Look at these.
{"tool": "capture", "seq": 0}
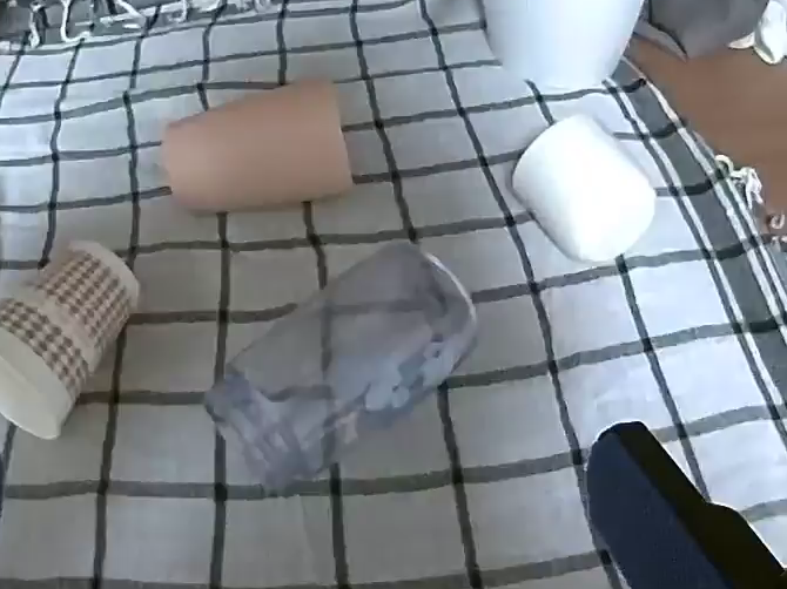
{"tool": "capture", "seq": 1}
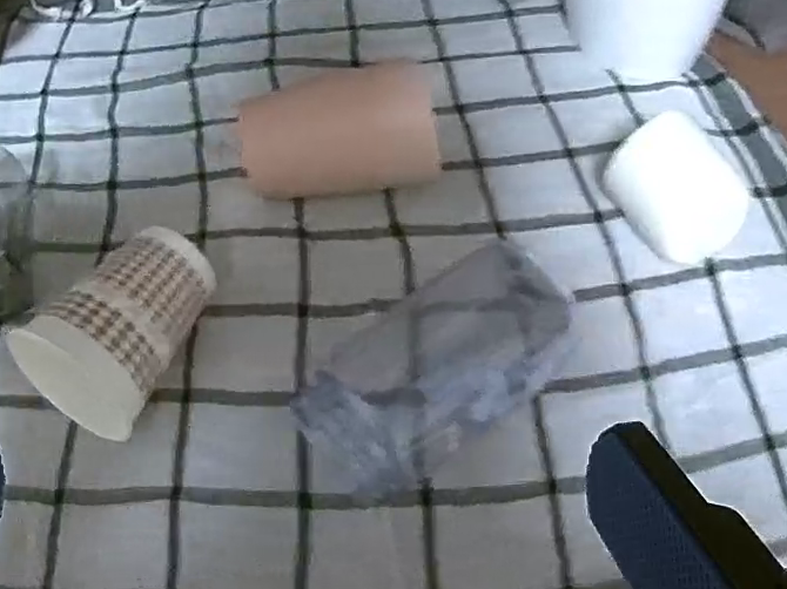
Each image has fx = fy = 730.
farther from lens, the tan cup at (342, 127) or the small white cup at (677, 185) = tan cup
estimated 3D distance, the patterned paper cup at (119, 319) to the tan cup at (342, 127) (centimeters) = 16
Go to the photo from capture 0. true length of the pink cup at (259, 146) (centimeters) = 11
